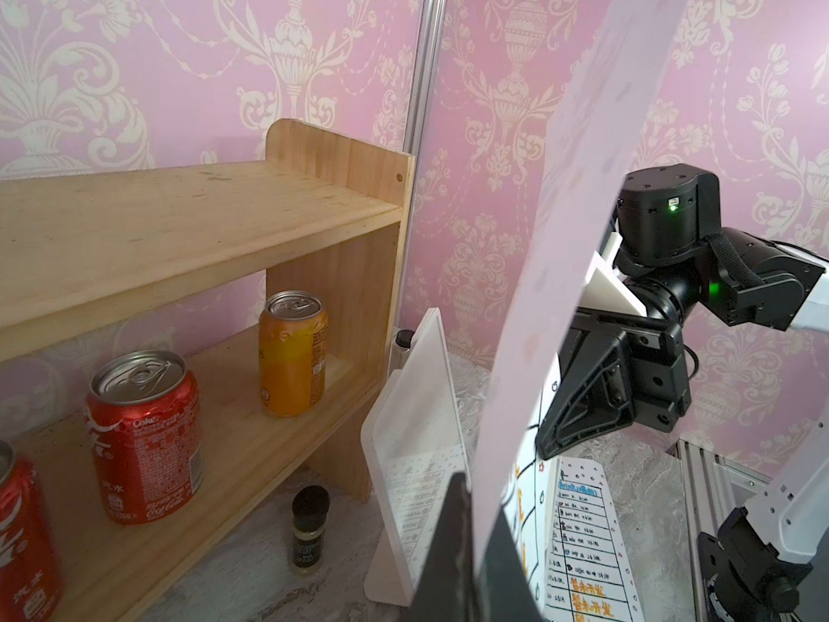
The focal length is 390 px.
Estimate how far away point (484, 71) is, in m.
0.797
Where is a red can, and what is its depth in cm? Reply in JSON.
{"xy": [140, 412], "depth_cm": 26.5}
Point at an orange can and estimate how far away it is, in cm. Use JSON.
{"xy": [296, 317], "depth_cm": 38.2}
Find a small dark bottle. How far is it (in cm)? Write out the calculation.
Pixel: (311, 501)
Endpoints: (310, 486), (310, 573)
Apparent span = 573 − 486 = 87 px
Actual span ≈ 11.0 cm
Depth = focal length × actual span / apparent span = 390 × 11.0 / 87 = 49.3 cm
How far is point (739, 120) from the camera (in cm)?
66.2
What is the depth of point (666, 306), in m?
0.295
